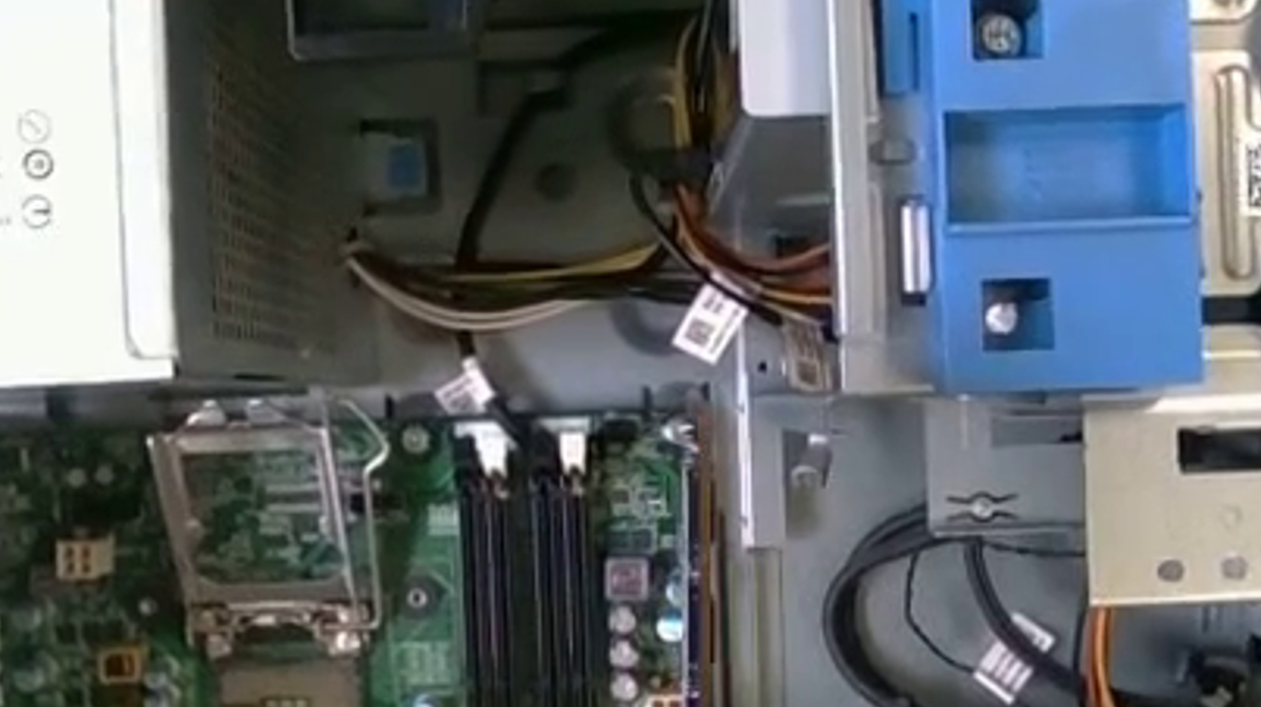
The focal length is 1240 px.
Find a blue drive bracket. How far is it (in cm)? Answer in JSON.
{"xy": [1037, 39], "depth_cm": 18.4}
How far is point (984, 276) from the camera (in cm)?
18.3
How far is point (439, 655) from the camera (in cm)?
34.0
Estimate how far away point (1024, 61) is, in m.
0.182
